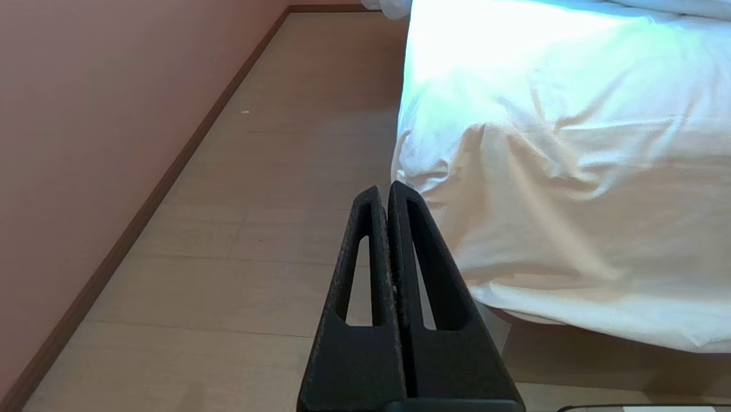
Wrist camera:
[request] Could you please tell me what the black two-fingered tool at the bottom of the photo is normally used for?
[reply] It is normally used for grasping and holding objects.
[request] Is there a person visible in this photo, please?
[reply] No, there is no person visible in the photo.
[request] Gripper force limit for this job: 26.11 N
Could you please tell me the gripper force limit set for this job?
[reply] 26.11 N
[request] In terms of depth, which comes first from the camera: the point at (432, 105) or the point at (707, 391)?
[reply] The point at (432, 105).
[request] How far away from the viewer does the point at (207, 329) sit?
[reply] 840 mm.
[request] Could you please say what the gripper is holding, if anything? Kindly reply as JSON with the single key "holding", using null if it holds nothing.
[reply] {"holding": null}
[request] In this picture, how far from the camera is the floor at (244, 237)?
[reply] 1023 mm.
